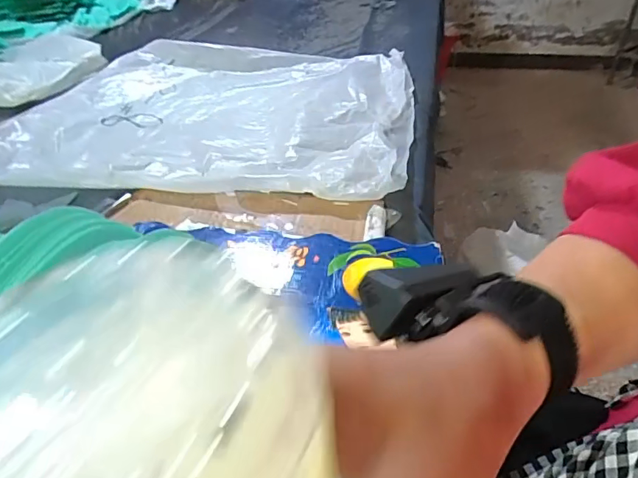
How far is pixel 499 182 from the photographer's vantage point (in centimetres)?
172.4

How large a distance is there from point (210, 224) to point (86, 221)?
0.126 metres

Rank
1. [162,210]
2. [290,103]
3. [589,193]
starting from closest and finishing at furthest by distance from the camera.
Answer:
[589,193] < [162,210] < [290,103]

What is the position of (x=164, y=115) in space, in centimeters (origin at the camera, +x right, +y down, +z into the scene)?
(-24.6, -19.8, 75.3)

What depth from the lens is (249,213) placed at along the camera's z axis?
1.636 feet

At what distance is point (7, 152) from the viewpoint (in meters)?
0.615

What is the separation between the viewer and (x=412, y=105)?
0.698 meters

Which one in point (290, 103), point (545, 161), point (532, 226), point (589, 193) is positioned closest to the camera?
point (589, 193)

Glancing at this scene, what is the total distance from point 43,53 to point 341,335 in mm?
943

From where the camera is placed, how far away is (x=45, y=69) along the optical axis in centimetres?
87.9

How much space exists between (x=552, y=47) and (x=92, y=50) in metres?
2.339

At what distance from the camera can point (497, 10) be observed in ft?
7.964

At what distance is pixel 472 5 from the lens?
2.424 meters

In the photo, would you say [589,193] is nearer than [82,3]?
Yes

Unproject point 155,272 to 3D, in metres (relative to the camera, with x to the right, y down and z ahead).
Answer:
(-0.135, 0.028, 0.389)

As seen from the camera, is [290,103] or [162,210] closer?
[162,210]

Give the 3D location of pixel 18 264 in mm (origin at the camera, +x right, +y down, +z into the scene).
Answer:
(-214, 19, 340)

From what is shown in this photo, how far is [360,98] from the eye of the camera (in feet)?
2.273

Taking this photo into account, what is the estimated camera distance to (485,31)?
248.7 cm

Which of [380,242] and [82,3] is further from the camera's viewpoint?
[82,3]

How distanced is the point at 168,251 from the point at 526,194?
1.572m

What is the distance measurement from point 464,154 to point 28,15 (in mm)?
1538

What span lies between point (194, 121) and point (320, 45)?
452 mm
